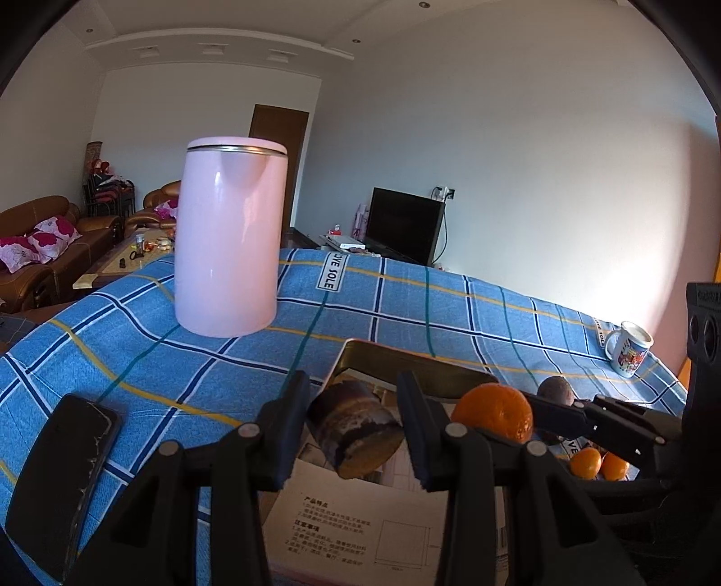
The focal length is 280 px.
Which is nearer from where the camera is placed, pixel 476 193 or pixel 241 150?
pixel 241 150

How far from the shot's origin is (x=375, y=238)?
2.147 m

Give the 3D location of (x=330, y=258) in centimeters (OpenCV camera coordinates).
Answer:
(-3.7, -8.3, 44.9)

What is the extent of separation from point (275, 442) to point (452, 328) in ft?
1.209

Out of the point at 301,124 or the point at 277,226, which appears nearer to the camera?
the point at 277,226

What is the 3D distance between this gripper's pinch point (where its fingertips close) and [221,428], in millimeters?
119

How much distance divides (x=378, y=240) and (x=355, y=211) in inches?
30.41

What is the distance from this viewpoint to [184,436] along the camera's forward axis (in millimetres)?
156

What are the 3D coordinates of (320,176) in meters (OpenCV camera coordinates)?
(-0.442, -1.797, 3.447)

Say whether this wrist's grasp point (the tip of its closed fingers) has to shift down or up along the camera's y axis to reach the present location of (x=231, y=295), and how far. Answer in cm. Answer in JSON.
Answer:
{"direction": "up", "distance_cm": 4.9}

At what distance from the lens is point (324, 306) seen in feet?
1.286

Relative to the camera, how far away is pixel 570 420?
0.114 metres

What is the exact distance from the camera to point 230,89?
2744mm

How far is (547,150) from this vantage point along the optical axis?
99.9cm

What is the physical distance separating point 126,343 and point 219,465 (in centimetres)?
25.4

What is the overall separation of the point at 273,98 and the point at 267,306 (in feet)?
14.407

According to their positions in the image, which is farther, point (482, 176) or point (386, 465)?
point (482, 176)

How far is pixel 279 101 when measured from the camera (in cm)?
322.6

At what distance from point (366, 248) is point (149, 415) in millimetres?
2148

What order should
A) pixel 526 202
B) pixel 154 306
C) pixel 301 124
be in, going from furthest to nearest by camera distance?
1. pixel 301 124
2. pixel 526 202
3. pixel 154 306

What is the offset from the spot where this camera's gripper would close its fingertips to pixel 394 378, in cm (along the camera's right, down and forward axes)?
(4.1, 3.3, 12.8)

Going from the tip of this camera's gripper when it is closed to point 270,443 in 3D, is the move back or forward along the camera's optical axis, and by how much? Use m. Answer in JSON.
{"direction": "back", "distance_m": 0.058}

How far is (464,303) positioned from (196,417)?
412 mm

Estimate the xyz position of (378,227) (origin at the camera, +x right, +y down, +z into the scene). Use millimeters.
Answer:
(205, -633, 2082)

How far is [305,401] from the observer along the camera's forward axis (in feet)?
0.350

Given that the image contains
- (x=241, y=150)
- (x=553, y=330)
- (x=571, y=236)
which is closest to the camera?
(x=241, y=150)

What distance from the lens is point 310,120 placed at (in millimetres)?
3631
